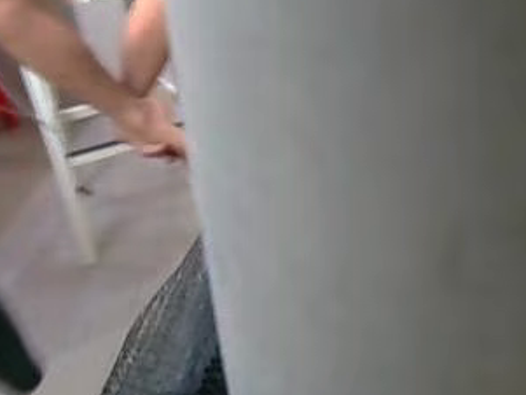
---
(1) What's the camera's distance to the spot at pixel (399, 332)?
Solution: About 5.7cm.
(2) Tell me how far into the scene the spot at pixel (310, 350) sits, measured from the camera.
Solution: About 6.3cm.
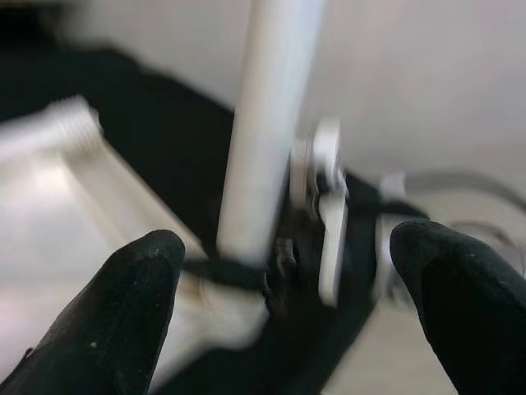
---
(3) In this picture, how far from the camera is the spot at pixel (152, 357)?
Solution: About 7.5cm.
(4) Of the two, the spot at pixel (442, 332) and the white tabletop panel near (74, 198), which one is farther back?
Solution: The white tabletop panel near (74, 198).
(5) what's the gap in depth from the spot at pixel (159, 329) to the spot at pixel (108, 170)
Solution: About 26.6cm.
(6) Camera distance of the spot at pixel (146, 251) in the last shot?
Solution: About 8.1cm.
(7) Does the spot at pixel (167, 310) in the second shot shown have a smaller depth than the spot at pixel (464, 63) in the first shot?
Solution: Nope.
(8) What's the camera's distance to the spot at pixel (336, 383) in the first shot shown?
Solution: About 6.3cm.
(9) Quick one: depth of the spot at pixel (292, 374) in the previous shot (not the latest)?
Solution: About 6.6cm.
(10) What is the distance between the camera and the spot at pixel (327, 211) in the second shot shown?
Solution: About 18.5cm.
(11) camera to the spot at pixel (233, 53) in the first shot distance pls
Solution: About 5.3cm.
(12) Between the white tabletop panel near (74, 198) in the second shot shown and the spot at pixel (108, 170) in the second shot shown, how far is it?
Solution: About 4.9cm.
